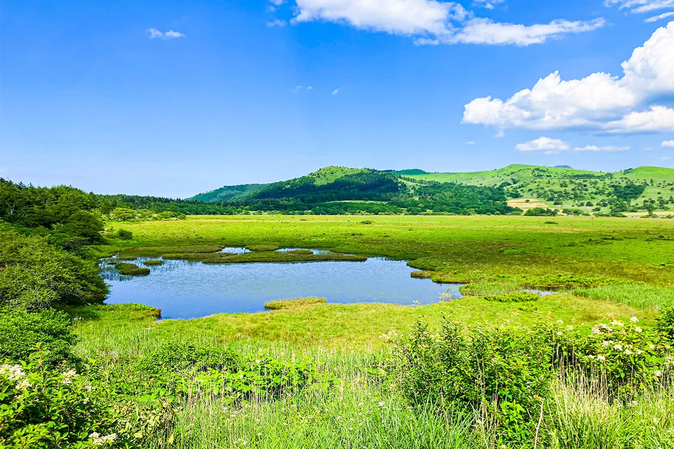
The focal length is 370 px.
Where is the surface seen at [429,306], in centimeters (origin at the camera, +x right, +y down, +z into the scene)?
(744, 664, 2988)

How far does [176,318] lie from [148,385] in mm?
17811

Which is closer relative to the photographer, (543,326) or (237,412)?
(237,412)

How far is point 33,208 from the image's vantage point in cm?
6681

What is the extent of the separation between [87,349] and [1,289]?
29.3 feet

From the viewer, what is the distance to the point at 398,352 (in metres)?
11.6

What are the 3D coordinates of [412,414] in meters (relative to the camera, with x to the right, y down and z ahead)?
(1.40, 3.54, 6.91)

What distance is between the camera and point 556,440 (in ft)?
20.8

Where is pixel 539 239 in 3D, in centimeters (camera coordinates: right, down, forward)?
(4192, 309, 7675)

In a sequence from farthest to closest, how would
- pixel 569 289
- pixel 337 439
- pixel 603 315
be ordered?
pixel 569 289 → pixel 603 315 → pixel 337 439

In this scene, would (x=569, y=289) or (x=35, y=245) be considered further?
(x=569, y=289)

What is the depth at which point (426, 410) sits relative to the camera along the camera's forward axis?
7242mm

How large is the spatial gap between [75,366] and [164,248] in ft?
198

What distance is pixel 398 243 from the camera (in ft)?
244

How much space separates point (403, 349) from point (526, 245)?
6484 cm

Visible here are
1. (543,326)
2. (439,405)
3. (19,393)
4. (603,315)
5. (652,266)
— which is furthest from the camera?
(652,266)

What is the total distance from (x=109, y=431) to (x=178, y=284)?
123 ft

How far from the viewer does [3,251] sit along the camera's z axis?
24.9m

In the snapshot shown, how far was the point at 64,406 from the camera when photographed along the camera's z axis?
541 cm

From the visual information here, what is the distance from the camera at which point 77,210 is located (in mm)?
66875

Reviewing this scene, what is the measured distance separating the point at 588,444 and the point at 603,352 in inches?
193

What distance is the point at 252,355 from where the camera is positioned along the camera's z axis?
531 inches
